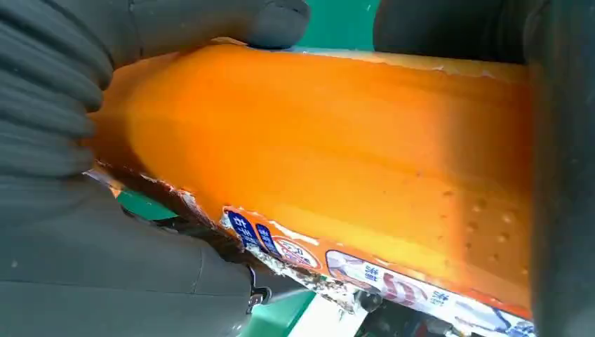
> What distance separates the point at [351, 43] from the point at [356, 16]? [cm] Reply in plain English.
Taking depth into account, the point at [351, 43] and the point at [356, 16] are 3.2 centimeters apart.
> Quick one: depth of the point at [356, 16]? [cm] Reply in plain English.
In camera coordinates, the point at [356, 16] has a depth of 38.9 centimeters.
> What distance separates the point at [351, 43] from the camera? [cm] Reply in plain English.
The distance from the camera to the point at [351, 43] comes out to 40.1 centimeters.
